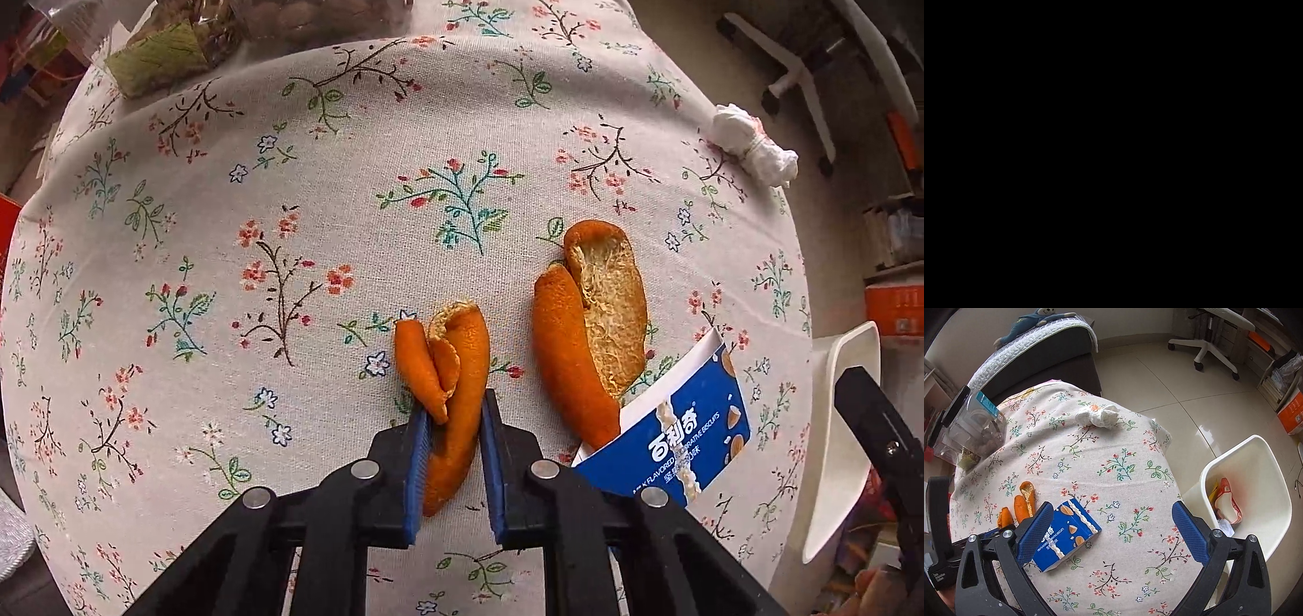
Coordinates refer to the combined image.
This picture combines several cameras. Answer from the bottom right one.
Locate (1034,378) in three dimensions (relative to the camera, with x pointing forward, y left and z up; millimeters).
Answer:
(409, 288, 306)

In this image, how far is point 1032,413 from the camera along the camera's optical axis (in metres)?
0.268

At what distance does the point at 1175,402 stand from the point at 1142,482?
0.538 metres

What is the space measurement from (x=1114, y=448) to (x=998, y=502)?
23.3 cm

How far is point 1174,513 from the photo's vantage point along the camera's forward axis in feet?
0.336

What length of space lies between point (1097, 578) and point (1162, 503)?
0.130m

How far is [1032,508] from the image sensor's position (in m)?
0.181

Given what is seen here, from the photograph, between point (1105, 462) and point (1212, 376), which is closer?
point (1105, 462)

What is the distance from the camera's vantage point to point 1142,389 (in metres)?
0.622

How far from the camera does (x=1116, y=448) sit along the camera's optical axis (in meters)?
0.211

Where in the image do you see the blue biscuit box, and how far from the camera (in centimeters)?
(1064, 533), 15.6 centimeters

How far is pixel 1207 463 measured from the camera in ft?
1.475

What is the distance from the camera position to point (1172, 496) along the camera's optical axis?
17.3cm

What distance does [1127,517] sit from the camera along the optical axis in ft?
0.563

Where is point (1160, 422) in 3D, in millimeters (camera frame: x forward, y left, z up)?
(537, -181, 159)

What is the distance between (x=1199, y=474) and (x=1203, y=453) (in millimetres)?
83

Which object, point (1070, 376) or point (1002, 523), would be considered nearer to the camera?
point (1002, 523)

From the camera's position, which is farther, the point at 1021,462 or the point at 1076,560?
the point at 1021,462
